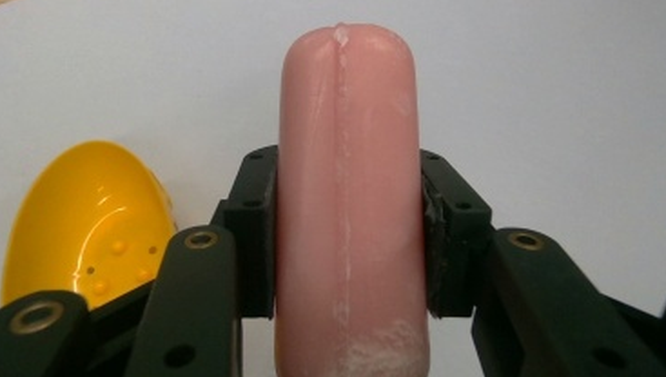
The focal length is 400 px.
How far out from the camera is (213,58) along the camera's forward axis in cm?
28.7

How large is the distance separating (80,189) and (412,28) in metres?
0.260

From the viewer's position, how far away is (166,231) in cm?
20.3

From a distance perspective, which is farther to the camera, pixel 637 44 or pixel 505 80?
pixel 637 44

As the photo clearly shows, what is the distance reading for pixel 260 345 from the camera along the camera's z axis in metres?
0.210

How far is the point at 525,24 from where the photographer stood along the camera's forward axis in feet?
1.057

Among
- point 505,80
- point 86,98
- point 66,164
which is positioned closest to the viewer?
point 66,164

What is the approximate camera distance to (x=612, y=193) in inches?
10.44

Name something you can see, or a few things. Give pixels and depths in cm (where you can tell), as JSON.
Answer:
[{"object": "yellow bowl", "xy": [86, 225], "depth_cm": 19.7}, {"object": "pink sausage", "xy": [349, 216]}]

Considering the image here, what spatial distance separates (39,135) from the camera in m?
0.250

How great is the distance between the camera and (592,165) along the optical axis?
10.73 inches

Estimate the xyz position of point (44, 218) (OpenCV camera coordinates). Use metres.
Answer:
(-0.137, 0.014, 0.180)

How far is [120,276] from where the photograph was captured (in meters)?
0.196

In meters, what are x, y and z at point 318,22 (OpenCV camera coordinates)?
(-0.012, -0.131, 0.309)

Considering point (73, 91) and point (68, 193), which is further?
point (73, 91)

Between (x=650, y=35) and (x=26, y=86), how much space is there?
475 millimetres

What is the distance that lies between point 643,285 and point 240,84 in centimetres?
28.7

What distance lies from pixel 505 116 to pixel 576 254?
103mm
